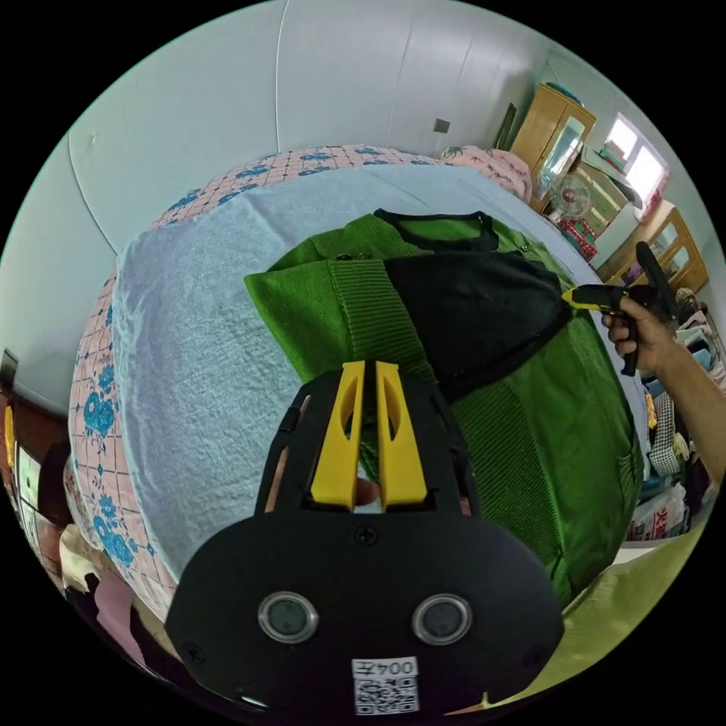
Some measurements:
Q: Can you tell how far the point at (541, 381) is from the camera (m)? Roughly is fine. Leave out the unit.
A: 0.23
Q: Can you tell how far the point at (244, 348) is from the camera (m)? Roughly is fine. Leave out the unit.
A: 0.21
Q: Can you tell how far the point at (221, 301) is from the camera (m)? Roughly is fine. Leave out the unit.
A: 0.23
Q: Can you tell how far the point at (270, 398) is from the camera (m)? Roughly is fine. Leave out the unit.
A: 0.20
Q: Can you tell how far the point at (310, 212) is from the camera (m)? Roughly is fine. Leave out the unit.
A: 0.31
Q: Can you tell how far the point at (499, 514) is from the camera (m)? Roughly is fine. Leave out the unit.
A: 0.17
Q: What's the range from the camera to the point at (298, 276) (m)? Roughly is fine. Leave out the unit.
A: 0.23
